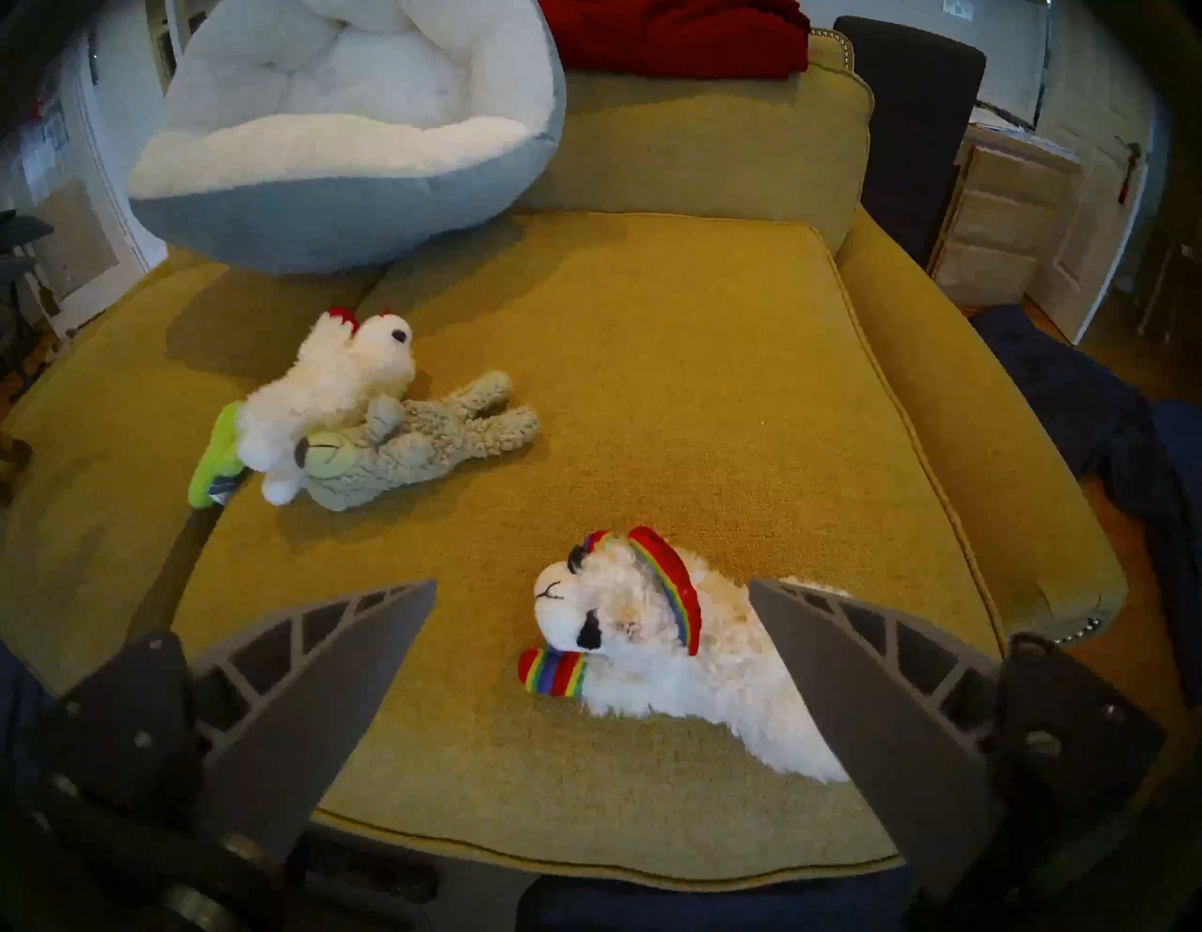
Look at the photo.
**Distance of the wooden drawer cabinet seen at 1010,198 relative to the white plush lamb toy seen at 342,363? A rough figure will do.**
212 cm

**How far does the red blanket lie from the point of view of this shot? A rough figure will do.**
51 cm

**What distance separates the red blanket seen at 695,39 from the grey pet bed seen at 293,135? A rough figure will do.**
51 cm

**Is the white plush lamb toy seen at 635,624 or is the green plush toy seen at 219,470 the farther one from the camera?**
the green plush toy

